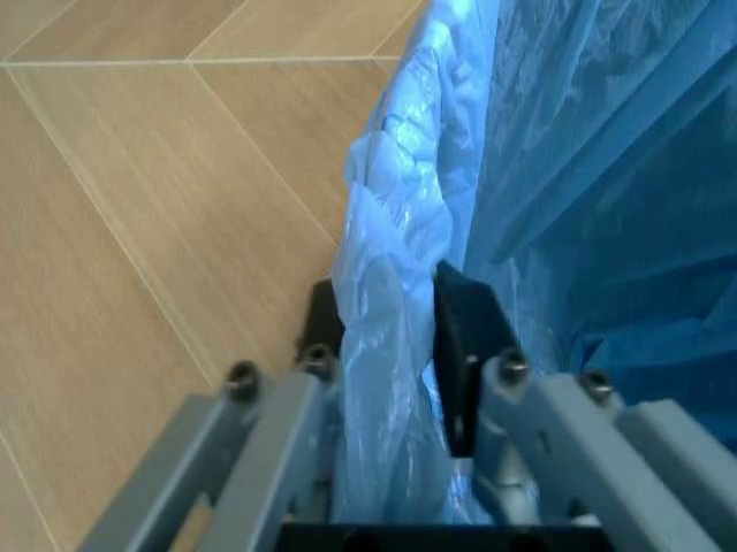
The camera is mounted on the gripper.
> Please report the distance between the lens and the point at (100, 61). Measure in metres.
~0.392 m
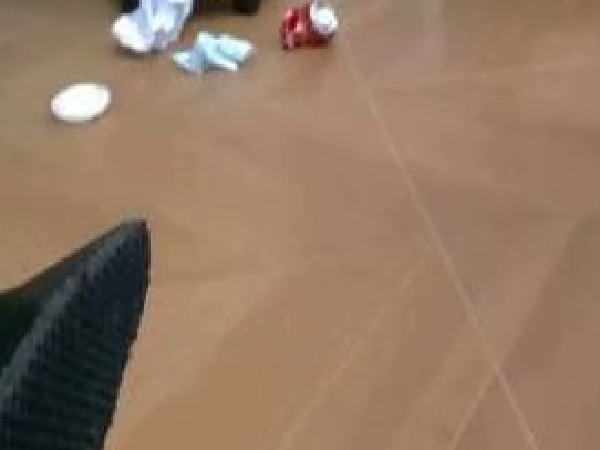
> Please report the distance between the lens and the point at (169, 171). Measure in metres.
~1.081 m
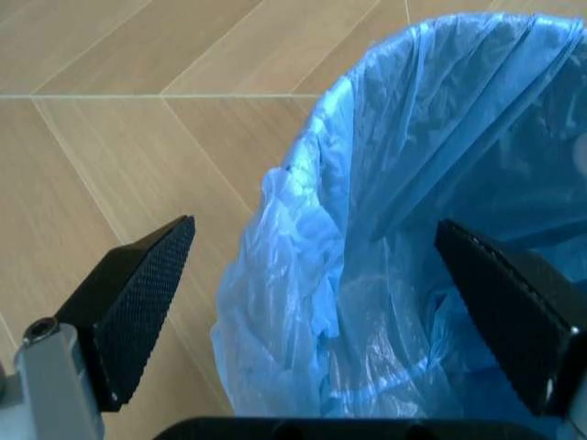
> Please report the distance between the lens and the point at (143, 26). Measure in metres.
~0.484 m
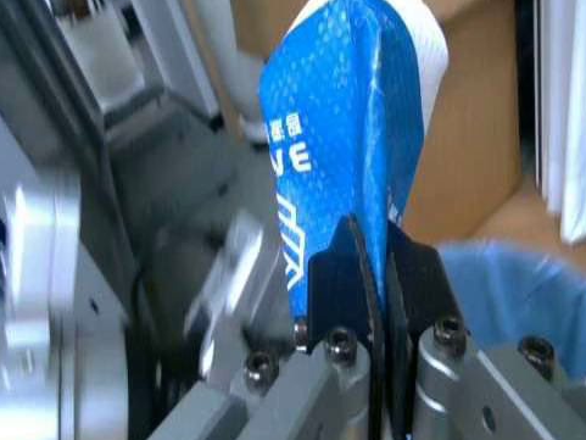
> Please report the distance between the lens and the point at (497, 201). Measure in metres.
~0.872 m
